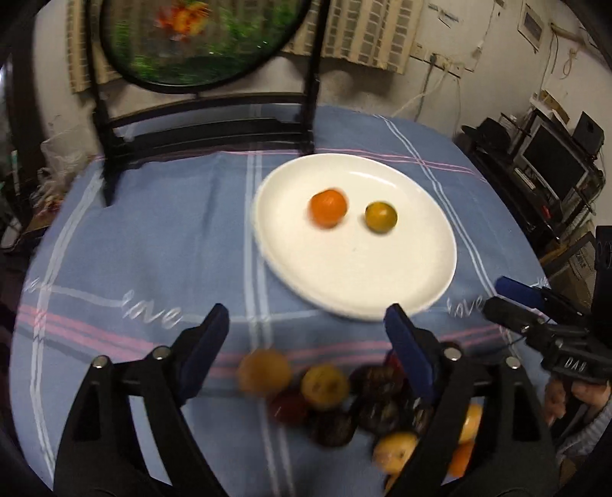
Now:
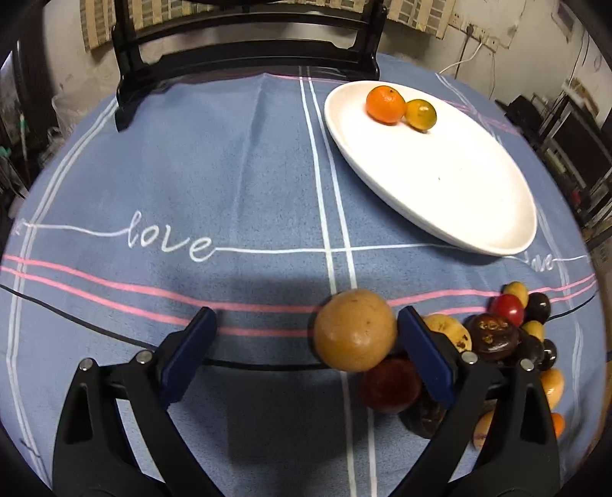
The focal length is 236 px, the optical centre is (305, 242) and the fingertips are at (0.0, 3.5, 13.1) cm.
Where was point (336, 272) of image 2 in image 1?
[257, 333]
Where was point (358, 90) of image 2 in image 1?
[287, 174]
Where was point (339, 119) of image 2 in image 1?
[265, 214]
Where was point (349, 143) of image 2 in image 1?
[268, 239]
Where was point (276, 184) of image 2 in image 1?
[220, 269]
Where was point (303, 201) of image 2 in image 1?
[238, 283]
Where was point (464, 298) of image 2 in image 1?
[361, 350]
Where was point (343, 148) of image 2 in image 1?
[261, 247]
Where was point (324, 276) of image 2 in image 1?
[247, 336]
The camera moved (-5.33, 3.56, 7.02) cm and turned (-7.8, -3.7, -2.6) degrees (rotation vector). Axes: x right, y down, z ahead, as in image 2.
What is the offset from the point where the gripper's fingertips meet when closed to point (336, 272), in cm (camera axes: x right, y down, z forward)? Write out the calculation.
Match in image 1: (257, 333)
Lens distortion: too large to triangulate
Estimated depth ≈ 14.4 cm
Right of the camera = (x - centre x) · depth / focal length = (336 - 305) · 14.4 / 236 = 1.9 cm
Down from the camera = (y - centre y) · depth / focal length = (272 - 242) · 14.4 / 236 = 1.8 cm
Offset = (right, down, depth) - fingertips = (1.9, 1.8, 14.4) - (0.0, 3.5, 13.1) = (1.9, -1.7, 1.3) cm
Between the fingers? no
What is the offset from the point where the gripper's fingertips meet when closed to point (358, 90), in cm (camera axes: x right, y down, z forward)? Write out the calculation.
Match in image 1: (287, 174)
Lens distortion: too large to triangulate
Estimated depth ≈ 22.2 cm
Right of the camera ≈ 6.0 cm
Down from the camera ≈ -17.3 cm
Offset = (right, down, depth) - fingertips = (6.0, -17.3, 22.2) - (0.0, 3.5, 13.1) = (6.0, -20.8, 9.1) cm
Between the fingers? no
